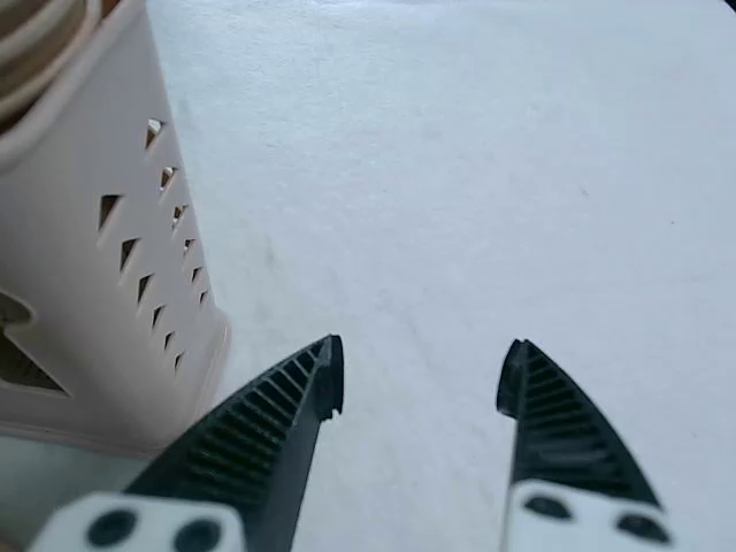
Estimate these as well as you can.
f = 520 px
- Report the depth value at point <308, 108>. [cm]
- 32.8 centimeters
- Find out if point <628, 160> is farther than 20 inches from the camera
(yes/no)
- No
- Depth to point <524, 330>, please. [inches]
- 9.8 inches
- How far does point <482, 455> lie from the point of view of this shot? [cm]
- 21.3 centimeters
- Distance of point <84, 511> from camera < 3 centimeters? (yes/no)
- No
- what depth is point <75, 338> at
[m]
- 0.128 meters
